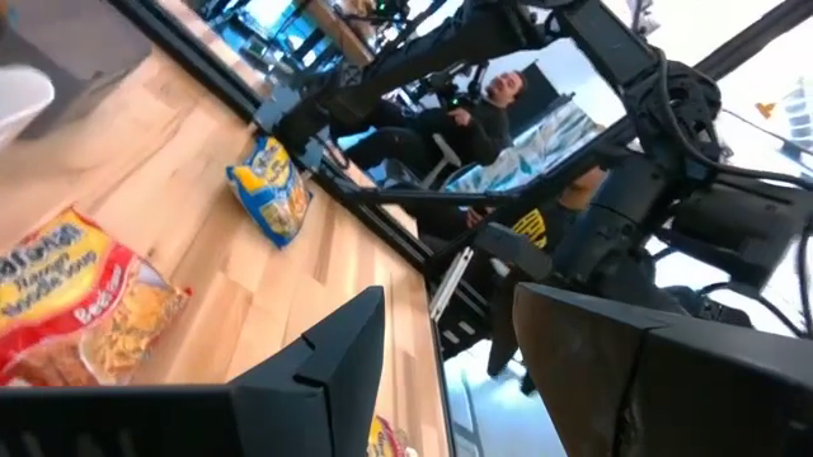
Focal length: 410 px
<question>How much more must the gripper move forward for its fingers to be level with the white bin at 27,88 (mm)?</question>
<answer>Something like 189 mm.</answer>
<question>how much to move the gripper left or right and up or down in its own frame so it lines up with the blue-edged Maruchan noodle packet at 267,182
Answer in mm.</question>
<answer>The alignment correction needed for the blue-edged Maruchan noodle packet at 267,182 in the tool frame is 183 mm left and 55 mm down.</answer>
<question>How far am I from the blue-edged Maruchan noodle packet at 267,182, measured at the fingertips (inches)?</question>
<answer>Approximately 16.9 in.</answer>
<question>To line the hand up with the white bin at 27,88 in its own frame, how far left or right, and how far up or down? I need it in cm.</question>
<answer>To center the white bin at 27,88 on the tool axis, the gripper moves 26.5 cm left and 5.3 cm up.</answer>
